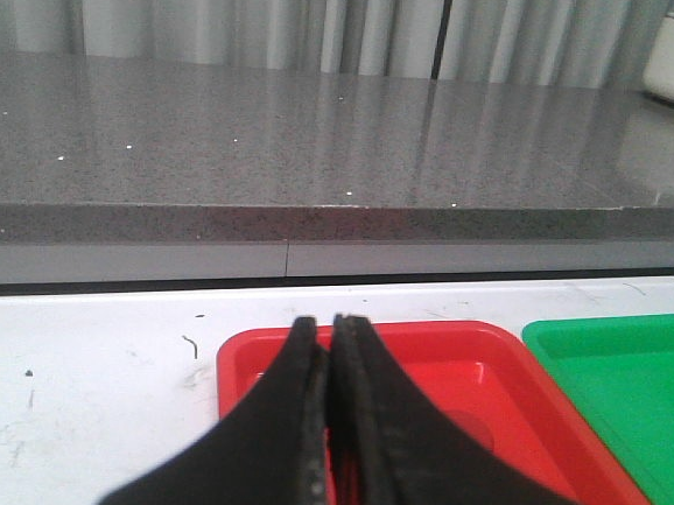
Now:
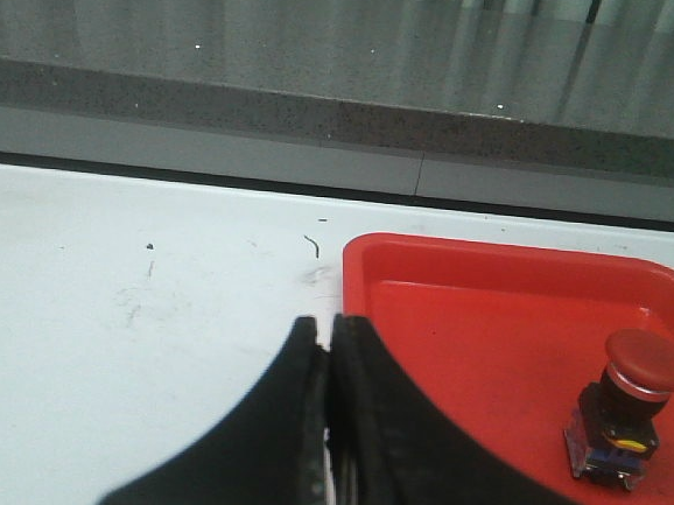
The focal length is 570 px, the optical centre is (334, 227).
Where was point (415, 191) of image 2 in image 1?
[286, 273]
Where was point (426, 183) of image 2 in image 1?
[294, 264]
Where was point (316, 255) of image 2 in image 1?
[195, 356]
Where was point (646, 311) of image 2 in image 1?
[481, 365]
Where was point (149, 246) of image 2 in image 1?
[28, 373]
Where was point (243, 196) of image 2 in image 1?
[120, 301]
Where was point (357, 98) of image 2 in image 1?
[220, 201]
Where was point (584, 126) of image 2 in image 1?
[419, 205]
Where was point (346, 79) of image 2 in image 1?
[210, 179]
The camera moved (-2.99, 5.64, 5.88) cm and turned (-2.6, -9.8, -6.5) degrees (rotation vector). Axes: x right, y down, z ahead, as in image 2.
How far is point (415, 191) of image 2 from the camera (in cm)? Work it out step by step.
Same point in image 1: (286, 273)
Lens distortion: small
Corrected for the turn = (286, 273) rotated by (2.6, 9.8, 6.5) degrees = (380, 247)
Parallax in y = 247 - 191 = 56 px
Pixels from centre = 247 - 227 = 20 px
Depth = (focal length * move down - pixels from centre * move ahead) / parallax = (570 * 5.64 - 20 * 5.88) / 56 = (3214.8 - 117.6) / 56 = 3097.2 / 56 = 55.3 cm
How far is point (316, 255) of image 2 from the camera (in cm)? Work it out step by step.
Same point in image 1: (195, 356)
Lens distortion: small
Corrected for the turn = (195, 356) rotated by (2.6, 9.8, 6.5) degrees = (284, 315)
Parallax in y = 315 - 255 = 60 px
Pixels from centre = 315 - 227 = 88 px
Depth = (focal length * move down - pixels from centre * move ahead) / parallax = (570 * 5.64 - 88 * 5.88) / 60 = (3214.8 - 517.44) / 60 = 2697.36 / 60 = 45.0 cm
